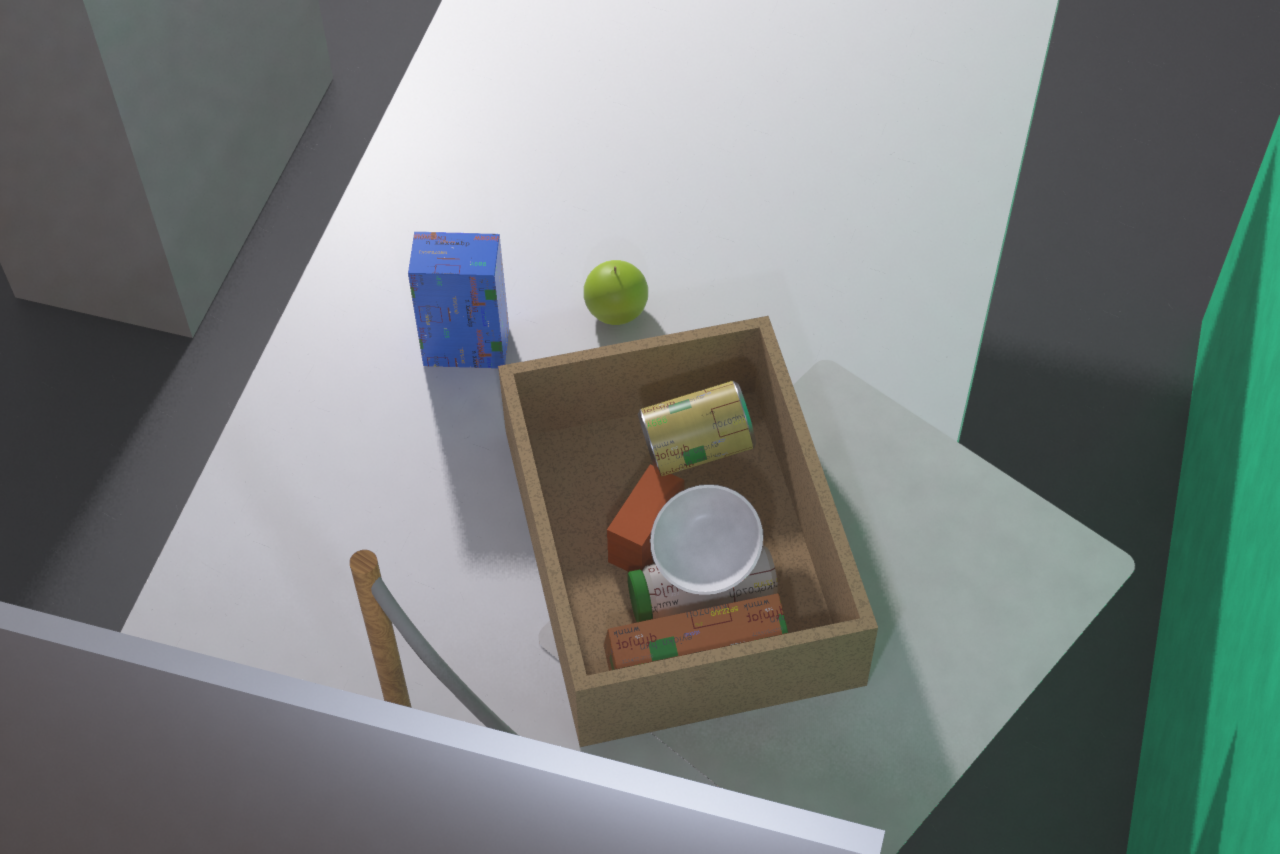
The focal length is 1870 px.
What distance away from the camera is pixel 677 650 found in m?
1.838

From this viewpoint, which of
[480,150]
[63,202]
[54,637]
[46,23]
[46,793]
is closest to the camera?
[54,637]

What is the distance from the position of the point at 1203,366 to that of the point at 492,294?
143.0cm

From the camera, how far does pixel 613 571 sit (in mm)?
1990

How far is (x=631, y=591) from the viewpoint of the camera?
6.347 feet

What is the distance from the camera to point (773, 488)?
2050 millimetres

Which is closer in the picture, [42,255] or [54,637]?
[54,637]

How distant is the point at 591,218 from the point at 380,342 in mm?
309

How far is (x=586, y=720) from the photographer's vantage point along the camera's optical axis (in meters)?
1.830

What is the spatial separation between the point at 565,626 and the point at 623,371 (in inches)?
13.46

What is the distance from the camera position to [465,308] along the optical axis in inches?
81.44

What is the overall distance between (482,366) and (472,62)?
50.6cm

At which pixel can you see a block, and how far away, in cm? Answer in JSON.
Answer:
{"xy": [640, 520], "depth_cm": 195.0}

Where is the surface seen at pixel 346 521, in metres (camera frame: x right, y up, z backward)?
(-0.319, -0.103, -2.035)

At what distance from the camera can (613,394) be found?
2.069 meters

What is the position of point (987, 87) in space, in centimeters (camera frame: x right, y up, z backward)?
(44.9, 43.8, -241.7)

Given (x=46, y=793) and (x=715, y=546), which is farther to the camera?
(x=715, y=546)

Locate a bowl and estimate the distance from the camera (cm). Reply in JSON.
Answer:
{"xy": [706, 539], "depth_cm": 192.4}

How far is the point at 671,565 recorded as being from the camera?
191.1 centimetres
